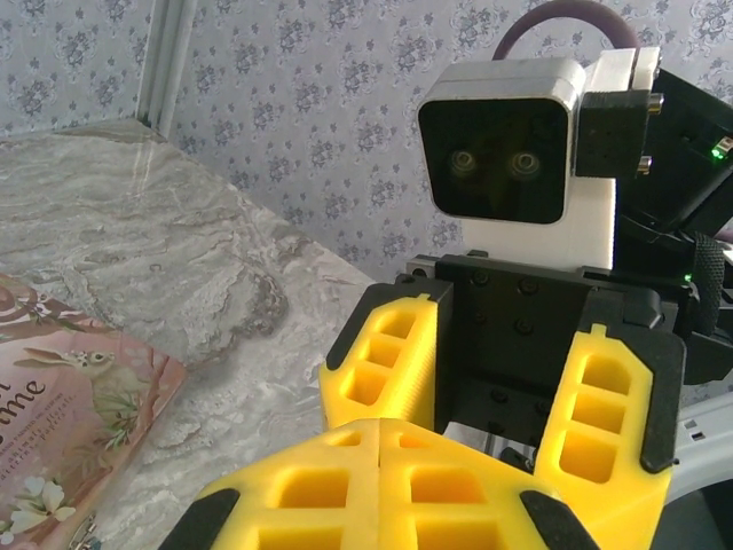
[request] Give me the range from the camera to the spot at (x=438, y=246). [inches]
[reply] ~28.0in.
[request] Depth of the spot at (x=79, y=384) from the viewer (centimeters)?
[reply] ~29.4cm.
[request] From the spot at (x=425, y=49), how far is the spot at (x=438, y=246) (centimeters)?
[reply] ~28.3cm.
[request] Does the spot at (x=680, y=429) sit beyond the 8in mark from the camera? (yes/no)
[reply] Yes.
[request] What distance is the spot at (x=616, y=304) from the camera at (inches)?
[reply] ~5.0in.
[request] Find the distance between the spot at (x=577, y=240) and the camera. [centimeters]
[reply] ~14.4cm.
